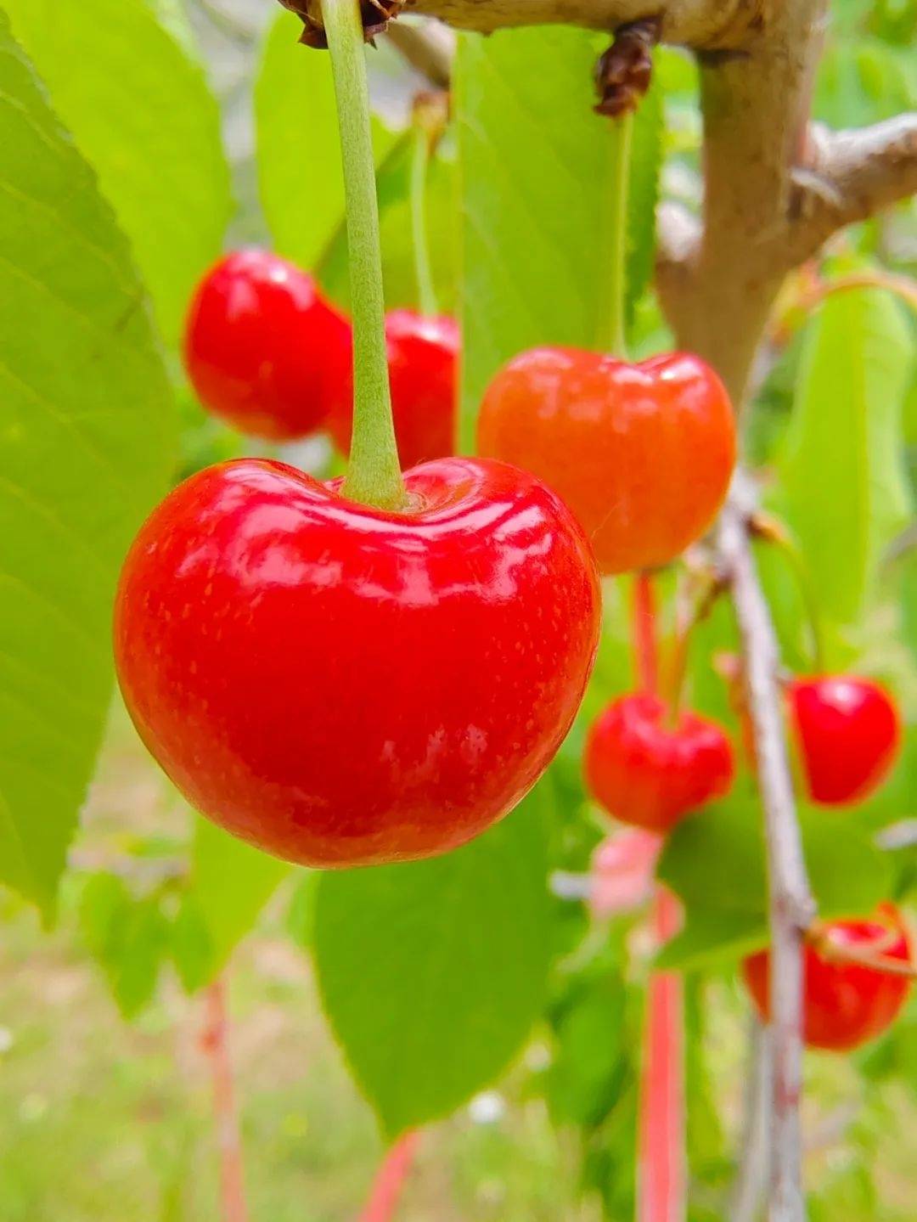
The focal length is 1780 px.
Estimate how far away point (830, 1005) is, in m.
0.197
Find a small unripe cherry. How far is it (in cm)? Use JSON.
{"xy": [616, 445], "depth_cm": 13.0}
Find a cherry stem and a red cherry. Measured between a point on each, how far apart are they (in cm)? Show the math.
Cherry stem: at (618, 242), depth ≈ 13.9 cm
Red cherry: at (357, 653), depth ≈ 10.2 cm
Gap across the image ≈ 3.6 cm
Depth gap = 13.9 - 10.2 = 3.7 cm
Total distance = √(gap across the image² + depth gap²) = √(3.6² + 3.7²) = 5.2 cm
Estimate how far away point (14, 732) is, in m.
0.132
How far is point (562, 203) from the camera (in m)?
0.147
